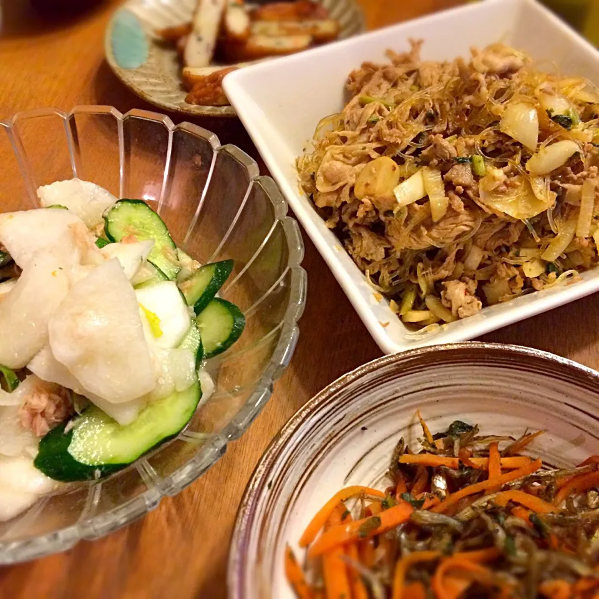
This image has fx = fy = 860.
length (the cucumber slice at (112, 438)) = 6 centimeters.
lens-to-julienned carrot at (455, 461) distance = 31 centimeters.
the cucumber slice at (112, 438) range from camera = 30 centimeters.
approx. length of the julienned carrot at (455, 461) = 5 centimeters.
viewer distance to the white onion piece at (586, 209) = 37 centimeters.
